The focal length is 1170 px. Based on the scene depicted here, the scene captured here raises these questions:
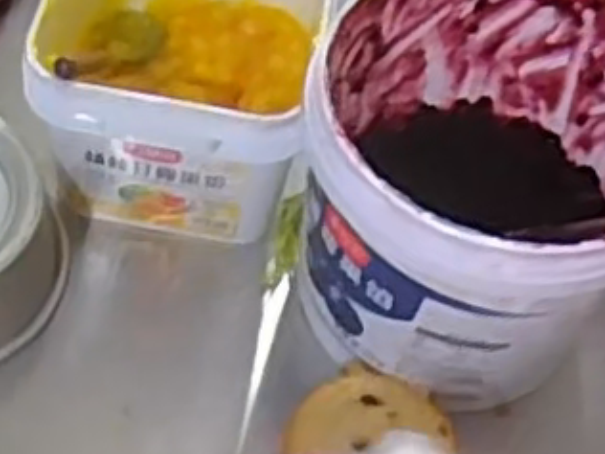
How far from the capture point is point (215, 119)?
646mm

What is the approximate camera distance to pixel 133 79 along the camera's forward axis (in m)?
0.74

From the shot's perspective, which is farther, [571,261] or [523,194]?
[523,194]

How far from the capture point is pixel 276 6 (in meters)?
0.78

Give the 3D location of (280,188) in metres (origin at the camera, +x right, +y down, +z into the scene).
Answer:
(-0.014, -0.024, 0.733)

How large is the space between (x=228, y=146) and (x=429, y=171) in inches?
8.08

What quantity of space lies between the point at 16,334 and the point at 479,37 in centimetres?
32.9

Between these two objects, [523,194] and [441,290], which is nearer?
[441,290]

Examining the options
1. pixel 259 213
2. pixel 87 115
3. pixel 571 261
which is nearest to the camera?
pixel 571 261

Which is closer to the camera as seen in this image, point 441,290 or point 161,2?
point 441,290

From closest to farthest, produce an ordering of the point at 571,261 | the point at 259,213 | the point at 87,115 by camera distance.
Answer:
the point at 571,261 → the point at 87,115 → the point at 259,213

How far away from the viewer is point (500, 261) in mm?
547

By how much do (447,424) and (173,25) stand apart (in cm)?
31.0

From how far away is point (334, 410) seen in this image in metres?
0.66

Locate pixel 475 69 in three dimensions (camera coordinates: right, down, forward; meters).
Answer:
(0.105, -0.095, 0.718)

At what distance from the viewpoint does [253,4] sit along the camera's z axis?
76.9cm

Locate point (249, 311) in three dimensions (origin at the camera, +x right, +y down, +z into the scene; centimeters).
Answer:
(-3.2, 5.1, 71.1)

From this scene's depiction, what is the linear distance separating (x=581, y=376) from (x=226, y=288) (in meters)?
0.22

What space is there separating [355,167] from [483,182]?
0.26m

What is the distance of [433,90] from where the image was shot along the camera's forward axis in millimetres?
734

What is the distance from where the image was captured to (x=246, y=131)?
0.65 m

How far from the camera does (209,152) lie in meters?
0.66

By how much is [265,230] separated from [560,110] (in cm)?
19.4
